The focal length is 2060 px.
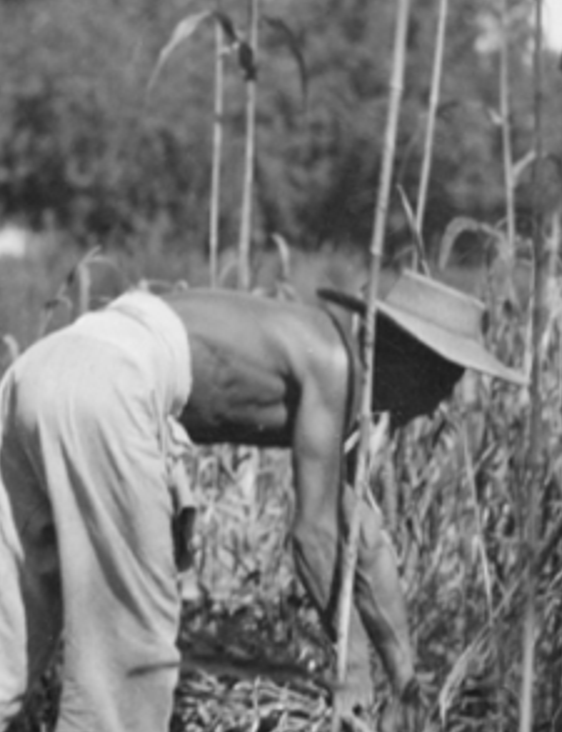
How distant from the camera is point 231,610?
456cm

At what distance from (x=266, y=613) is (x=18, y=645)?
2.63 ft

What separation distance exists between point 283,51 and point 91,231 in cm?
426

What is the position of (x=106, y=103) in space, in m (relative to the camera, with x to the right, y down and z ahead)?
(-2.63, -3.92, 31.19)

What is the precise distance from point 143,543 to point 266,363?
42 centimetres

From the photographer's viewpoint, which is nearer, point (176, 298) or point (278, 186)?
point (176, 298)

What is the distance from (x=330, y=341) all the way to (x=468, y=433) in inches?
22.1

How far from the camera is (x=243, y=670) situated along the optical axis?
1.90 m

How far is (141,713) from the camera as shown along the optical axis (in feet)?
12.0

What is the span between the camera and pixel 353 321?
4.08 meters

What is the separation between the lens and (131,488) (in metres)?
3.69

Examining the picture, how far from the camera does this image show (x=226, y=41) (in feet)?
15.1

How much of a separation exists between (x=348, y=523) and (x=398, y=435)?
593 mm

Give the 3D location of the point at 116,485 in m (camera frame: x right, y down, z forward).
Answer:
(-0.30, 0.22, 3.69)

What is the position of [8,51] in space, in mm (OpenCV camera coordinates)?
(-4045, -4656, 30863)

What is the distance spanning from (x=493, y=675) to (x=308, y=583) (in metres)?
0.45

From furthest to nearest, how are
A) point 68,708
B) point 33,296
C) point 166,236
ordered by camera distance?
point 166,236 > point 33,296 > point 68,708

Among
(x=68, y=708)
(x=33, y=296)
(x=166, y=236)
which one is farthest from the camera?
(x=166, y=236)

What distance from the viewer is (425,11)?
29.4 metres

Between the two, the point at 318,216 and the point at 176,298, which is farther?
the point at 318,216

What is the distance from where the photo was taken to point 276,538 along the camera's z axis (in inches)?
191

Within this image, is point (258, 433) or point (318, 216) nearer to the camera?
point (258, 433)

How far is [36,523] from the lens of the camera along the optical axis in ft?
12.7
